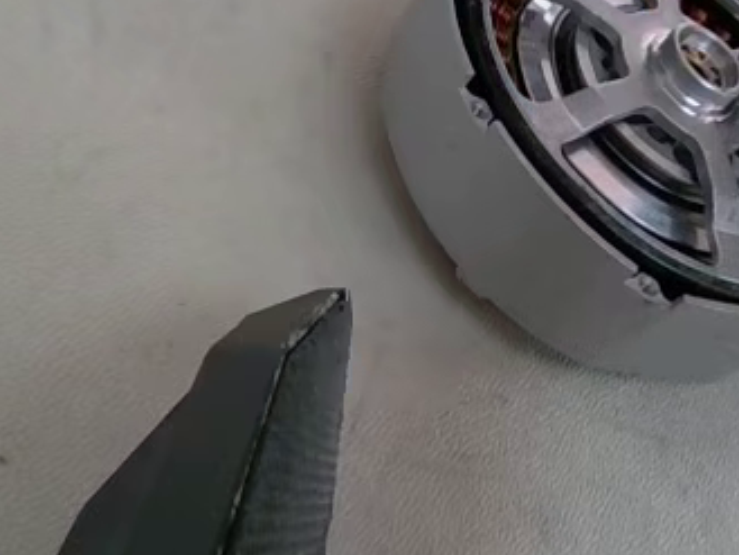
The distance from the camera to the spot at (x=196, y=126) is 14.1 cm.
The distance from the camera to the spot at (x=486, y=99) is 12.5 cm.
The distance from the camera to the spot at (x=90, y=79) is 13.7 cm.
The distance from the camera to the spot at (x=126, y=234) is 12.8 cm.
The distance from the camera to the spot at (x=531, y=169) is 11.9 cm.
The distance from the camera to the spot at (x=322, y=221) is 14.2 cm.
